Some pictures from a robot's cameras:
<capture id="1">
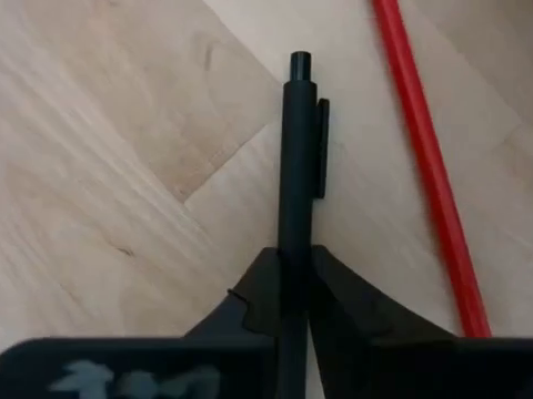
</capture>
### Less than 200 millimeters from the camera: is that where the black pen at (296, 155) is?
yep

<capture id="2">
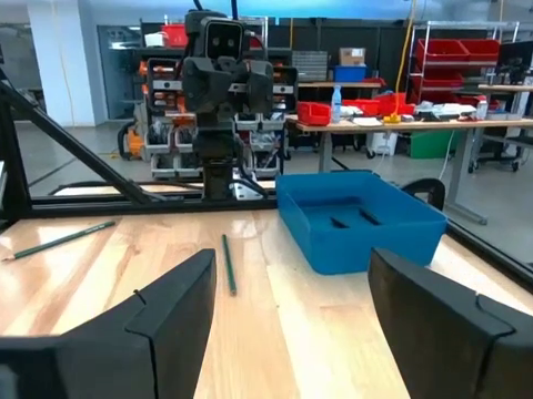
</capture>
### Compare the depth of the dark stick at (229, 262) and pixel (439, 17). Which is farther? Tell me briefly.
Pixel (439, 17) sits farther back.

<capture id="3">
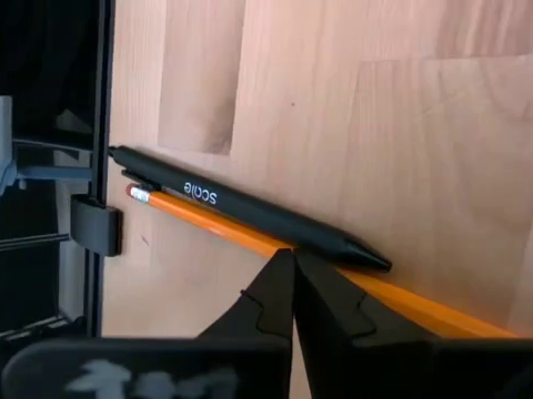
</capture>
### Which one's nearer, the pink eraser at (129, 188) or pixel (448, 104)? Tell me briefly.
Pixel (448, 104), by the look of it.

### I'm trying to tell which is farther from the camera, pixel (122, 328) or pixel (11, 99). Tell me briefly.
Pixel (11, 99), by depth.

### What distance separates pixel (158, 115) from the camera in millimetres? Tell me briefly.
About 169 millimeters from the camera.

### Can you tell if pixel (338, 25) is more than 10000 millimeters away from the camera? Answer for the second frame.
nope

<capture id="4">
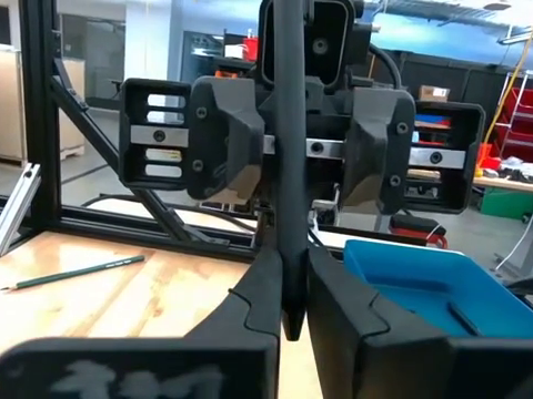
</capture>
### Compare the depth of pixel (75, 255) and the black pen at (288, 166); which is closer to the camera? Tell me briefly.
It looks like the black pen at (288, 166) is nearer.

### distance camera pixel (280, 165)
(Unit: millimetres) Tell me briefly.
Roughly 109 millimeters from the viewpoint.

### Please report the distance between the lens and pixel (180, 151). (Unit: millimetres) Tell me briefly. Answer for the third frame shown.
Roughly 160 millimeters.

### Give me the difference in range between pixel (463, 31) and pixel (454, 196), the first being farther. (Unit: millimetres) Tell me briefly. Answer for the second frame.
My estimate is 1765 millimeters.

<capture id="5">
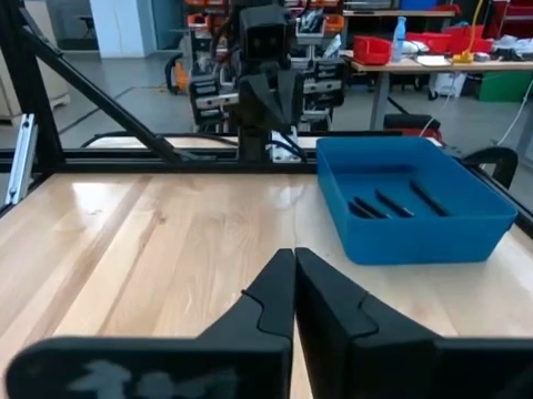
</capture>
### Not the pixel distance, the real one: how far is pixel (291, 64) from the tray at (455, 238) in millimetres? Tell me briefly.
Somewhere around 269 millimeters.

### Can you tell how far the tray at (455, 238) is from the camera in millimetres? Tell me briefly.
393 millimeters, roughly.

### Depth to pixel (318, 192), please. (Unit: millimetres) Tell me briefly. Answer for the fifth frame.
Estimated at 563 millimeters.

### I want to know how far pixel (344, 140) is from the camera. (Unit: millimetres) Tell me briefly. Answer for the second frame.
It's 4935 millimeters away.

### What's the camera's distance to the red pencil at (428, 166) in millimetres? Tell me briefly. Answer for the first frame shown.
Somewhere near 103 millimeters.

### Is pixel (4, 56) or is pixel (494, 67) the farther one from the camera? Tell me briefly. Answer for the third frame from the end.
pixel (4, 56)

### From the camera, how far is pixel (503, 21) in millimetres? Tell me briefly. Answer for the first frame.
It's 109 millimeters away.

